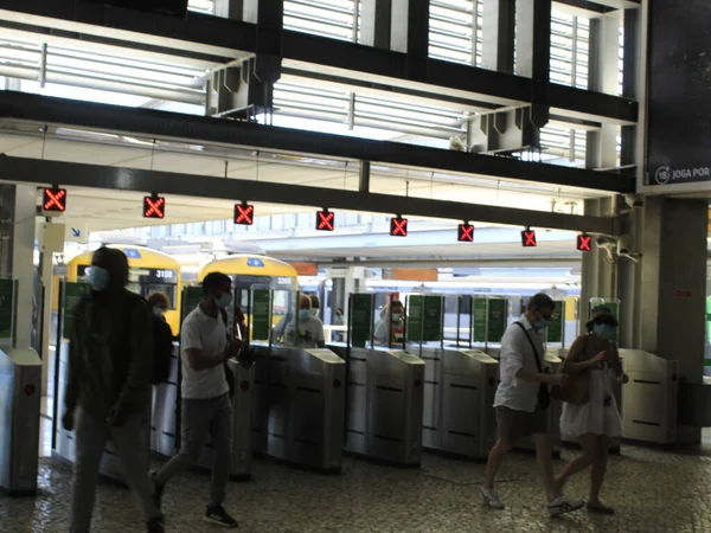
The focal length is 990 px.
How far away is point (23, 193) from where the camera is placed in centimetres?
1162

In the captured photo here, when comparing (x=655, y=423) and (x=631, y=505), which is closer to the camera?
(x=631, y=505)

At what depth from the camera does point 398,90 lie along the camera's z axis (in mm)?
10039

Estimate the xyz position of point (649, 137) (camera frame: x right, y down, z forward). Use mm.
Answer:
(3379, -1475, 11352)

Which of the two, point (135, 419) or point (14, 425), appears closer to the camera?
point (135, 419)

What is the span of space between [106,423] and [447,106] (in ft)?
21.3

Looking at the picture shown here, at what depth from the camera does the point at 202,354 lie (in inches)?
256

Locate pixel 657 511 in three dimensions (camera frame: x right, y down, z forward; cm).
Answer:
(230, 187, 755)

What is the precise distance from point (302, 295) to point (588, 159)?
13.3 feet

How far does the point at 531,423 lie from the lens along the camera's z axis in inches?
281

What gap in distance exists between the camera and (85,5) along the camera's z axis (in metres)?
7.72

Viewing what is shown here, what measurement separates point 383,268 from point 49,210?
23.6 meters

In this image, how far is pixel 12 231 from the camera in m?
11.4

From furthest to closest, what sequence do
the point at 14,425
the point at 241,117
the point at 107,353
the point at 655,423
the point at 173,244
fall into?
the point at 173,244, the point at 655,423, the point at 241,117, the point at 14,425, the point at 107,353

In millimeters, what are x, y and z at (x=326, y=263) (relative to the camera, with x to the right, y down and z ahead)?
(-999, -102, 34031)

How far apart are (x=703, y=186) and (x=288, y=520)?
20.7 feet

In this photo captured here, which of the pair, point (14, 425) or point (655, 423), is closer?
point (14, 425)

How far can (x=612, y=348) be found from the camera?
7.41 m

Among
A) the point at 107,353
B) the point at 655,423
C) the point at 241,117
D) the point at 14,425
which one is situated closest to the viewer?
the point at 107,353

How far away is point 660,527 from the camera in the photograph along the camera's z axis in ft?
22.9

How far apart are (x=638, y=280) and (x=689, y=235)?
80cm

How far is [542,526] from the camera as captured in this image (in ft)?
22.5

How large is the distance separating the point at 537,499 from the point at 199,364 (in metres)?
3.06
